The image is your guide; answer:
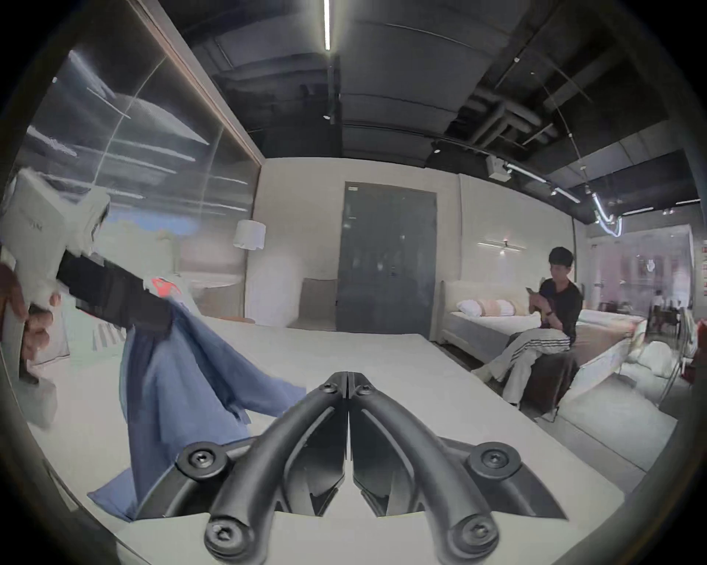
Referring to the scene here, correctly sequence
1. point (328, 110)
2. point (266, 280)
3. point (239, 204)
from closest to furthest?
point (328, 110) < point (239, 204) < point (266, 280)

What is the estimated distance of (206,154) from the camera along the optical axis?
5.072ft

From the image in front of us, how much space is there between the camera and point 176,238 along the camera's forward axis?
51.98 inches

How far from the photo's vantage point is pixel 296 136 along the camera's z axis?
2885 mm

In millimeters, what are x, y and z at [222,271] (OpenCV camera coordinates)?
(-1600, -148, 2241)

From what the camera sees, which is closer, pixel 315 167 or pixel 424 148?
pixel 424 148

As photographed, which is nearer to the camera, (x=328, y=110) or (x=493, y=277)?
(x=328, y=110)

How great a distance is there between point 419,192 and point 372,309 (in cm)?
196.6

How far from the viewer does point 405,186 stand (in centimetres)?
297.4

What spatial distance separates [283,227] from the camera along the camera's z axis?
288.3 cm

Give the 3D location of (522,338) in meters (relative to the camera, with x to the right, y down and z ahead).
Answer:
(1.124, 0.367, 1.060)

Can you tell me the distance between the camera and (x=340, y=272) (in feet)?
9.657

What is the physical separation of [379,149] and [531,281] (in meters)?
3.623

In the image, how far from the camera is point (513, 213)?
304.2 cm

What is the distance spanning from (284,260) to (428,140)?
263.4 cm

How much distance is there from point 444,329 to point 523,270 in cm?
206.8

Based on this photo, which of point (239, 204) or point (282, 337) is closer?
point (282, 337)

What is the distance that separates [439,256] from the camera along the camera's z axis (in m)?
3.019

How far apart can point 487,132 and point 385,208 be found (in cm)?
236.4

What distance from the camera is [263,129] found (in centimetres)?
285.9

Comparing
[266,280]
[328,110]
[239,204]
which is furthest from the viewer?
[266,280]

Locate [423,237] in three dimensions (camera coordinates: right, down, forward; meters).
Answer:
(1.064, -0.695, 3.005)

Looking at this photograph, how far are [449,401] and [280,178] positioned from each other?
3.404 meters
